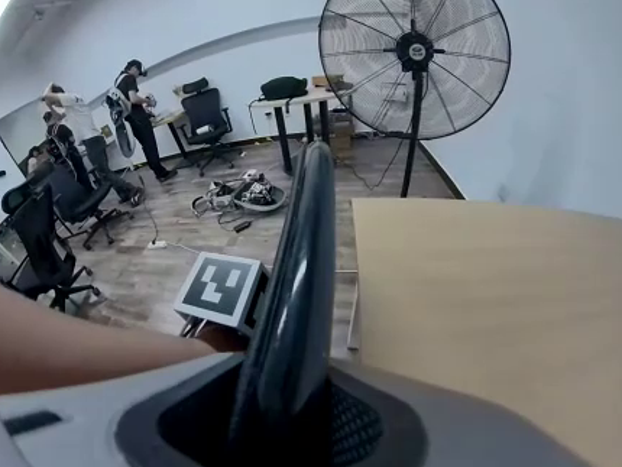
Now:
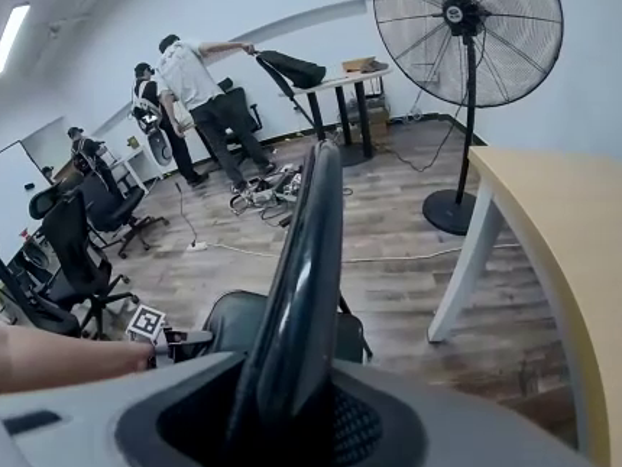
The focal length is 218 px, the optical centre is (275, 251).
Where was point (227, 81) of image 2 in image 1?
[203, 81]
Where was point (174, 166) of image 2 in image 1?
[142, 159]
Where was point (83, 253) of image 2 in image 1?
[49, 247]
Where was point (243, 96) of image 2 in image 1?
[217, 97]
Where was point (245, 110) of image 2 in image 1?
[217, 112]
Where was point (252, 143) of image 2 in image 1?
[221, 145]
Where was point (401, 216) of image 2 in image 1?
[343, 231]
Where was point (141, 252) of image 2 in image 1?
[104, 245]
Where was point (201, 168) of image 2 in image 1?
[170, 164]
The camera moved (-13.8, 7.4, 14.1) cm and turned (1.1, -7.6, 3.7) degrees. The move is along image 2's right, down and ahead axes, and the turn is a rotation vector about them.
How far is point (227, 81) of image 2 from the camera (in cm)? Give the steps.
Match in image 1: (203, 81)
Lens distortion: too large to triangulate
Depth by eye ≈ 242.0 cm
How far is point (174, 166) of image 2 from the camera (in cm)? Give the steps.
Match in image 1: (142, 159)
Lens distortion: too large to triangulate
Depth by eye ≈ 358.9 cm
